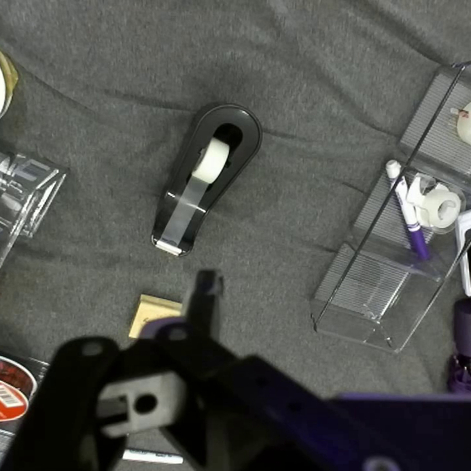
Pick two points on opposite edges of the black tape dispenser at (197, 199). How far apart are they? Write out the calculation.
Physical span ~ 16.2 cm
Edge pixels: (174, 254), (238, 106)
Apparent span = sqrt((238 - 174)**2 + (254 - 106)**2) = 161 px
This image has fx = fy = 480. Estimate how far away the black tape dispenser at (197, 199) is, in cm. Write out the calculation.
Depth = focal length * physical span / apparent span = 480 * 16.2 / 161 = 48.3 cm
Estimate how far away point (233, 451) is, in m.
0.100
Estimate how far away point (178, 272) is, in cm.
57.9
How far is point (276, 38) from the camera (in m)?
0.483
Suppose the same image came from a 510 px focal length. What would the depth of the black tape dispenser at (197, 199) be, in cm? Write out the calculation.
Depth = focal length * physical span / apparent span = 510 * 16.2 / 161 = 51.3 cm
